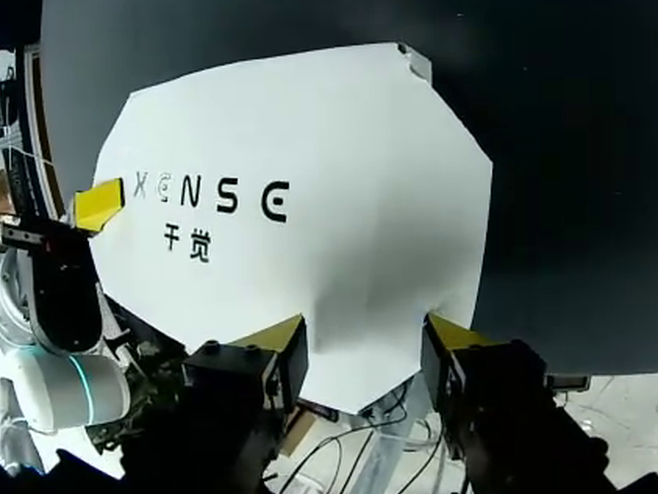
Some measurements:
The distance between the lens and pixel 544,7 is 8.7 cm.
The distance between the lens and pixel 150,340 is 145.7 cm.
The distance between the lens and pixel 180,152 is 15.4 cm.
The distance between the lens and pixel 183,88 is 15.0 cm.
